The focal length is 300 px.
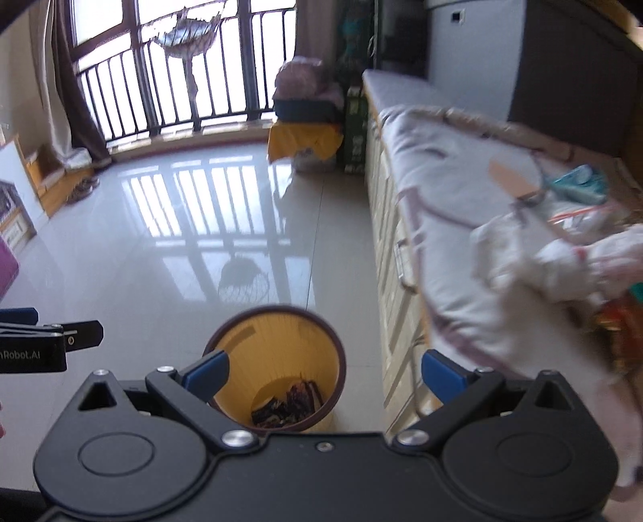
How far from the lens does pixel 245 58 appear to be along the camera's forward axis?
57.31 inches

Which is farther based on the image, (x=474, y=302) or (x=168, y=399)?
(x=474, y=302)

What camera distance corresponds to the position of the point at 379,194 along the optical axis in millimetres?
827

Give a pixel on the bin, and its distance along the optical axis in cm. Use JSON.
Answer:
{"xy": [277, 353], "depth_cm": 63.5}

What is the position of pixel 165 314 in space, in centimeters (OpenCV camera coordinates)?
(-52.4, 11.3, 85.6)

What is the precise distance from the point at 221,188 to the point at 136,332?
866 millimetres

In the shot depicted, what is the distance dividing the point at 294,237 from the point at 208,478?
3.563ft

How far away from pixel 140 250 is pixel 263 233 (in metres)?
0.548

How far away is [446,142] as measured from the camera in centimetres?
37.2

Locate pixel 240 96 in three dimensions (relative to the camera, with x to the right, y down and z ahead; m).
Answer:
(-0.590, -1.213, 1.660)

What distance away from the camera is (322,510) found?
0.038m

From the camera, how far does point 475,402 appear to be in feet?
0.222

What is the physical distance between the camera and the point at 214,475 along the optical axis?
44 millimetres

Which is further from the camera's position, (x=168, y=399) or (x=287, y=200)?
(x=287, y=200)

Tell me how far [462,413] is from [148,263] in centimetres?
121.2

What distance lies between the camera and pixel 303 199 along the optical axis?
127.9 centimetres

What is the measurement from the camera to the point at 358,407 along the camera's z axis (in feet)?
2.174

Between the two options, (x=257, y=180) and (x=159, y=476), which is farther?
(x=257, y=180)
